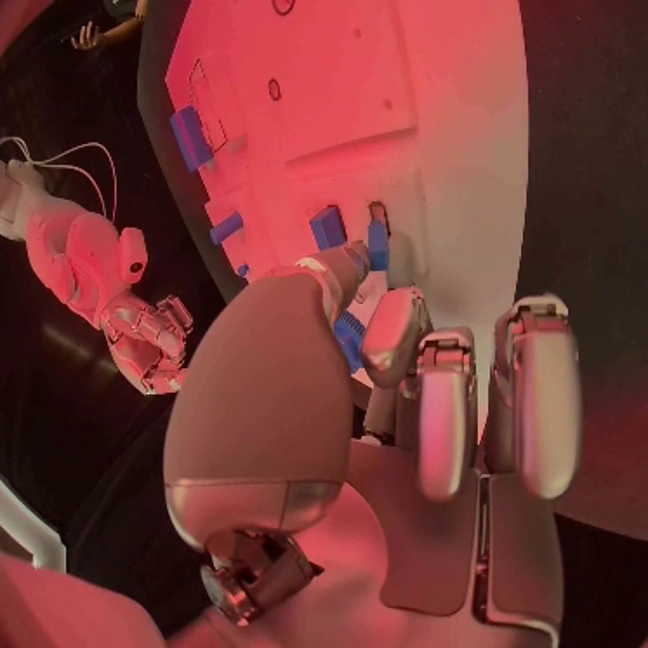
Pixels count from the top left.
Which is the more faraway one, the surface at column 476, row 266 or the surface at column 520, row 244?
Probably the surface at column 476, row 266.
Which is the more faraway one, the surface at column 485, row 231 or the surface at column 416, row 49?
Probably the surface at column 485, row 231.
Which is the more faraway one, the surface at column 426, row 146 or the surface at column 240, row 181?
Probably the surface at column 240, row 181.
From this vantage point, how far off is the surface at column 402, row 122?
Close to 9.0 cm.
Using depth, how far is the surface at column 240, row 181 from the surface at column 476, row 266?
Best guess: 23.9 cm.
